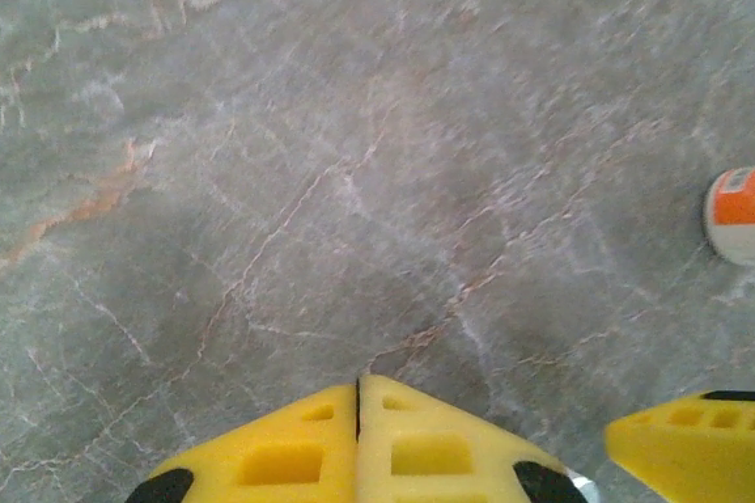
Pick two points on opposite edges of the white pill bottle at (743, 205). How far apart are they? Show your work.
Physical size ≈ 4.2 cm
Edge pixels: (743, 168), (743, 263)
Size in the image = 263 - 168 = 95 px
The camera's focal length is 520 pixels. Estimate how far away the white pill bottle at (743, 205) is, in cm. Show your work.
Depth = focal length × physical size / size in the image = 520 × 4.2 / 95 = 23.0 cm
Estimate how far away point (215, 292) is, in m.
0.152
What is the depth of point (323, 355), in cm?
16.3
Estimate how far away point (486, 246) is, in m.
0.186
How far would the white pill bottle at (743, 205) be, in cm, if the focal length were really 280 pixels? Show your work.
Depth = focal length × physical size / size in the image = 280 × 4.2 / 95 = 12.4 cm
